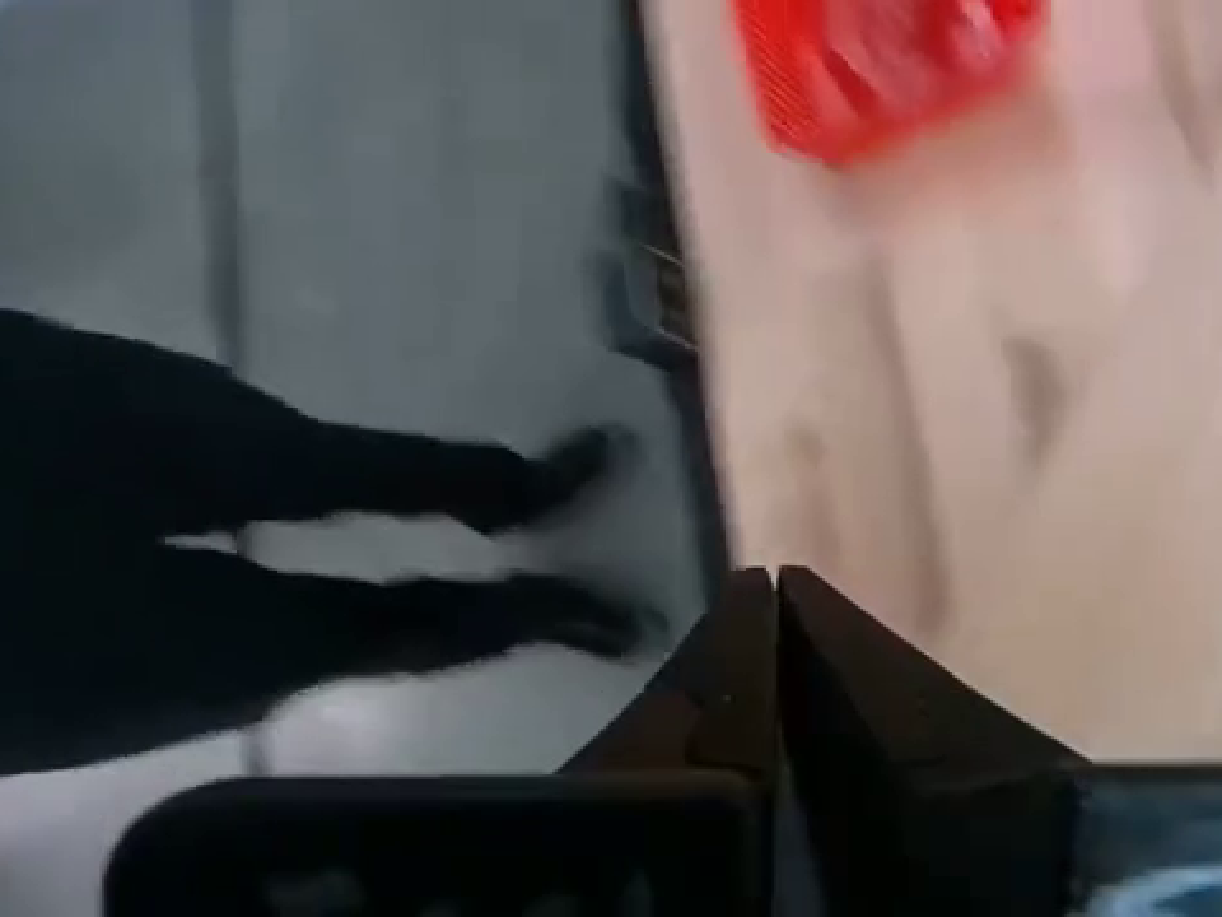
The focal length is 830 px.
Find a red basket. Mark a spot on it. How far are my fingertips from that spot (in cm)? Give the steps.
Where the fingertips would meet: pixel (780, 601), depth ~ 10.9 cm
Red basket: pixel (869, 67), depth ~ 38.0 cm
Ahead = object depth - fingertip depth = 38.0 - 10.9 = 27.1 cm
Right of the fingertips ~ 6.7 cm
Down from the fingertips ~ -20.0 cm
Straight-line distance = sqrt(ahead**2 + right**2 + down**2) = sqrt(27.1**2 + 6.7**2 + (-20.0)**2) = 34.3 cm
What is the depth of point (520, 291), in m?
1.482
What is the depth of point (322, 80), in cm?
178.2
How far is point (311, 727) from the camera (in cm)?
163.7
